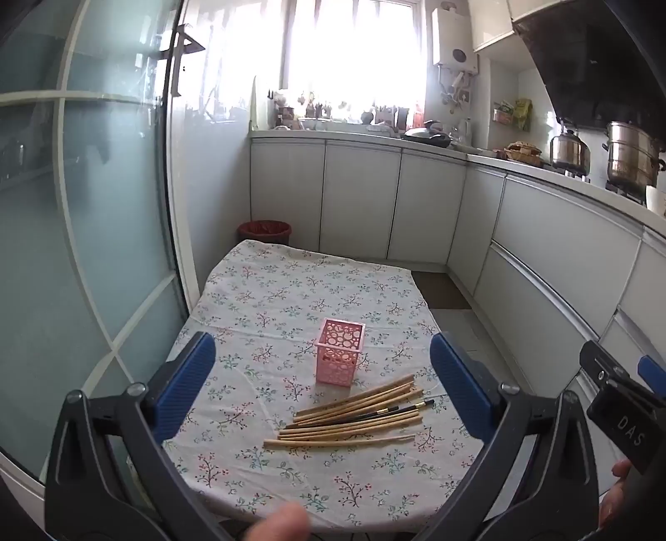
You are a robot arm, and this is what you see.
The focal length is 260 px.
[request] Is the pink holder at pixel column 338, row 351 farther from the camera than pixel column 335, row 445, or is it the other way around?
[reply] pink holder at pixel column 338, row 351
[request] what's the real distance the pink holder at pixel column 338, row 351 to pixel column 363, row 85
(Unit: metres) Digits only.
[reply] 1.851
[request] Estimate how far from the lens pixel column 363, row 85 is. (Unit: metres) Digits only.
[reply] 1.526
